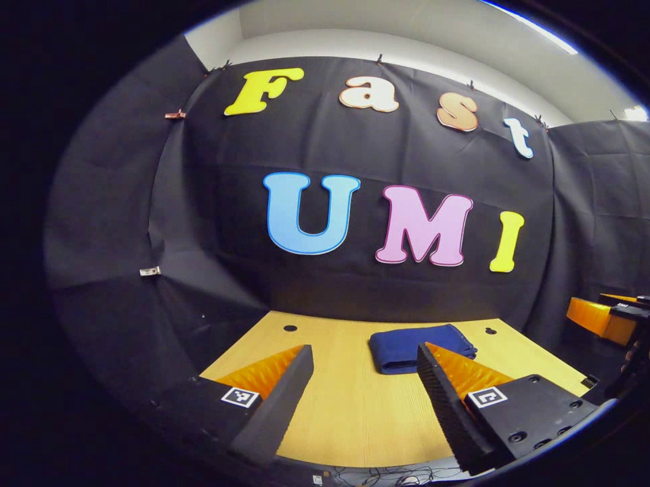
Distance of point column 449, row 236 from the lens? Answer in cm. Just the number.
74
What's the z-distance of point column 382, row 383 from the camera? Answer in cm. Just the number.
49
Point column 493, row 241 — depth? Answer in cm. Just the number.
72
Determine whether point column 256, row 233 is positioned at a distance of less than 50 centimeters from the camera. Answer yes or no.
No.
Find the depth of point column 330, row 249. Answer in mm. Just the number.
783
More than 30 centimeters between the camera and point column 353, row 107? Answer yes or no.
Yes.
